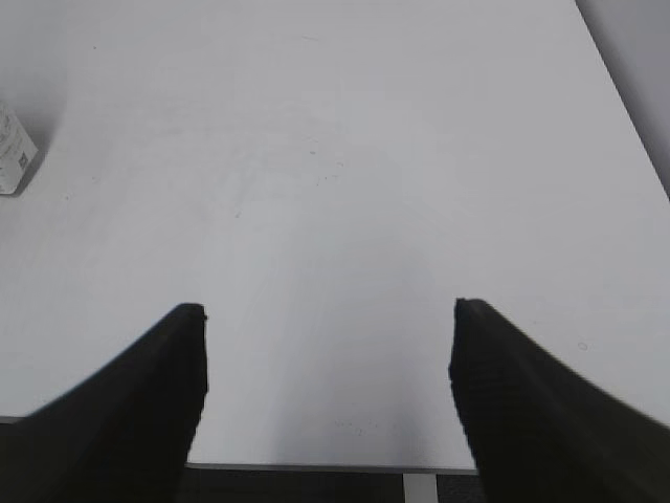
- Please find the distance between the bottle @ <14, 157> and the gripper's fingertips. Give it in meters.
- I'd put it at 0.402 m.
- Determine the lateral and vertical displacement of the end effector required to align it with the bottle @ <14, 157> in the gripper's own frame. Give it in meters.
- Shift 0.250 m left and 0.044 m down.
